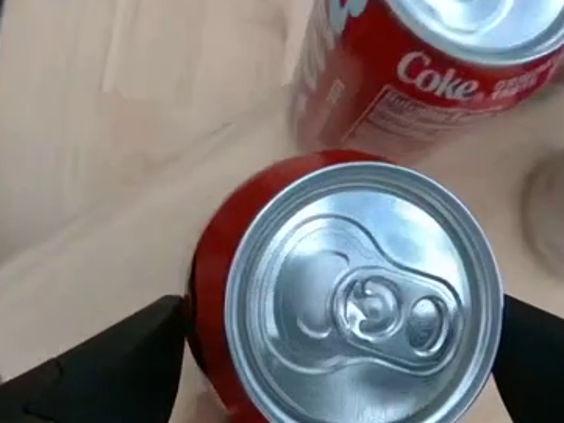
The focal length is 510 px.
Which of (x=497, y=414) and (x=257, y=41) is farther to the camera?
(x=257, y=41)

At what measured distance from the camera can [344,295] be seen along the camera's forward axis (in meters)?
0.092

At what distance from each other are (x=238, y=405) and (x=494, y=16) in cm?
9.5

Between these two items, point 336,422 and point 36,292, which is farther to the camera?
point 36,292

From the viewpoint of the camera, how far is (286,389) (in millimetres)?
88

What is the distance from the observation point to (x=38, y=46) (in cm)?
26.2

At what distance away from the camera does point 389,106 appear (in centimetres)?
12.9

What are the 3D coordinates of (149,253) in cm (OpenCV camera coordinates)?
(-5.6, 1.8, 21.5)

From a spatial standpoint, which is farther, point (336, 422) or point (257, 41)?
point (257, 41)

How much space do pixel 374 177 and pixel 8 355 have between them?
0.595 feet

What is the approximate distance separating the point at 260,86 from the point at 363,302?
0.646ft

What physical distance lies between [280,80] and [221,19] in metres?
0.045

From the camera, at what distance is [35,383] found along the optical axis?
2.65 inches

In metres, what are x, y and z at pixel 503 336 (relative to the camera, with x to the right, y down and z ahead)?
(0.043, 0.024, 0.096)

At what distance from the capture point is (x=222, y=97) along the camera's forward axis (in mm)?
267

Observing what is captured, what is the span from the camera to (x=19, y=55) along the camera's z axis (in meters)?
0.261

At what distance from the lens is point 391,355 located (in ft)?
0.301

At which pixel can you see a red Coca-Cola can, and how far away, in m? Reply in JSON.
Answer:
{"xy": [344, 305], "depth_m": 0.092}
